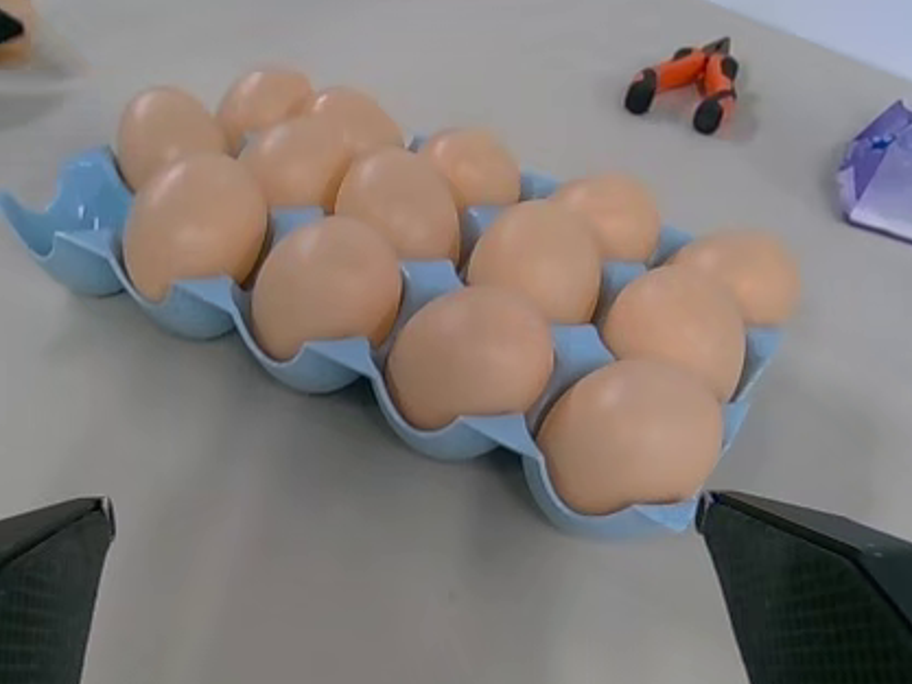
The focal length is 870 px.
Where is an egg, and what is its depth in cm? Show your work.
Location: (630, 438)
Opposite edges: (544, 450), (720, 418)
Apparent span = sqrt((720 - 544)^2 + (450 - 418)^2) = 179 px
Physical span ≈ 4.6 cm
Depth = focal length * physical span / apparent span = 870 * 4.6 / 179 = 22.4 cm
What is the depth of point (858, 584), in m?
0.073
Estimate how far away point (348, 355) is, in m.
0.236
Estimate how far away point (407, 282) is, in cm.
25.8
